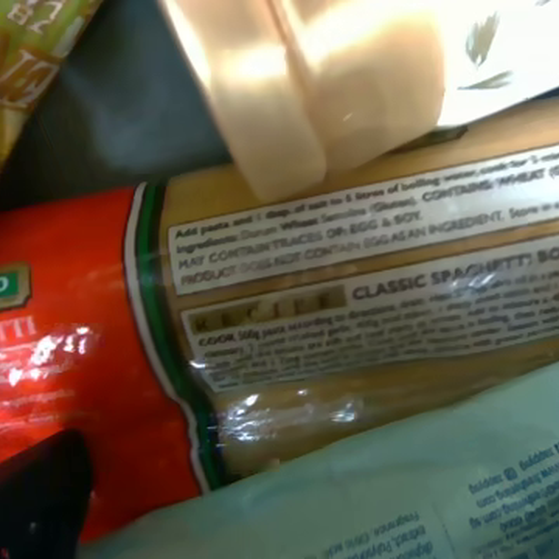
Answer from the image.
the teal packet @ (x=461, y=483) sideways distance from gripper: 21 mm right
